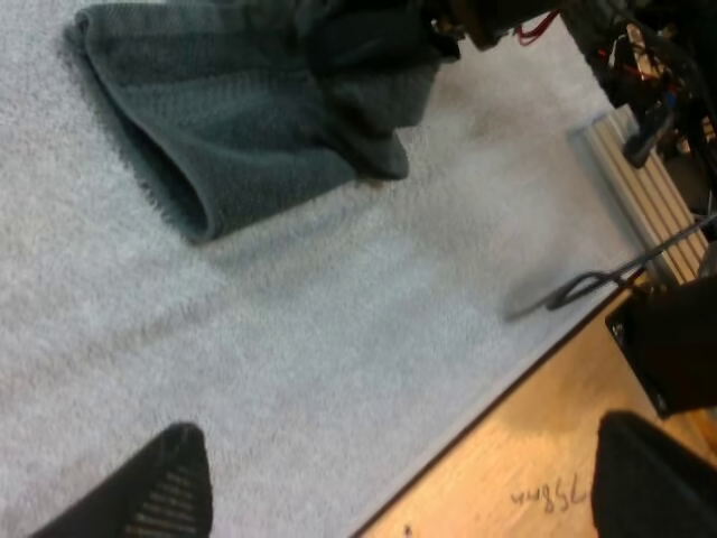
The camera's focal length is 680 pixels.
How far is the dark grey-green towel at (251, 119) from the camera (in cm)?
35.8
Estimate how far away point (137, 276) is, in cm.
31.8
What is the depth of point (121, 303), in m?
0.310
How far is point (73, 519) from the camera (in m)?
0.076
